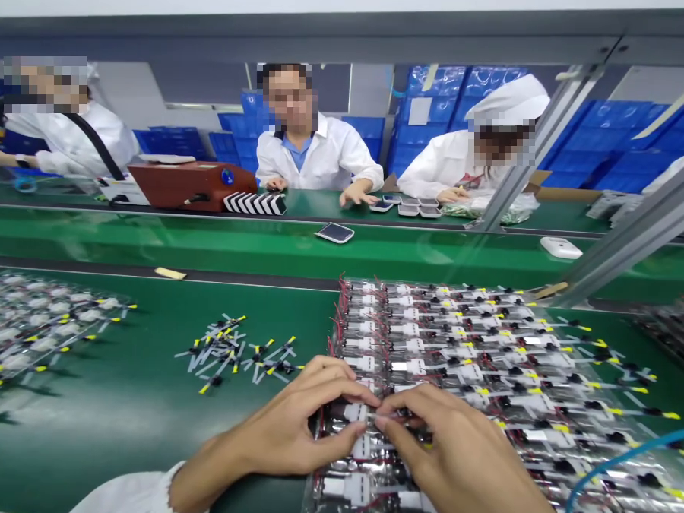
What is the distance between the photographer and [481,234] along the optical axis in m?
0.73

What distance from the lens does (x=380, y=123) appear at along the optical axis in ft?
9.79

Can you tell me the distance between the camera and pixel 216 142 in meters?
3.37

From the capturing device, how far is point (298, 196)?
1198mm

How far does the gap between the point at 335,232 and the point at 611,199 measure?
3.093 ft

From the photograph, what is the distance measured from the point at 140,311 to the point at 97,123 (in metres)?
1.13

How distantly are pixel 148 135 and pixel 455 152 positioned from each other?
14.356ft

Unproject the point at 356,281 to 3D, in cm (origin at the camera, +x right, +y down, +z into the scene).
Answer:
(2.4, 5.7, 41.0)

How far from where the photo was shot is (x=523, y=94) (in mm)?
652

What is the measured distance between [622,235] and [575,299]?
164 millimetres

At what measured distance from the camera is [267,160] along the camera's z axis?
112.6 cm

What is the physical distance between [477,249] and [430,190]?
1.127ft

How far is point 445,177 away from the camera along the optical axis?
101.4 centimetres

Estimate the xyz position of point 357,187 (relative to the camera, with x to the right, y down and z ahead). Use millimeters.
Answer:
(54, -319, 850)

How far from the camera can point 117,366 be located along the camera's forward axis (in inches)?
12.61

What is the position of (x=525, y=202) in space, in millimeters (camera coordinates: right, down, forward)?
(591, -231, 783)

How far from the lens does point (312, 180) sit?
1114 mm
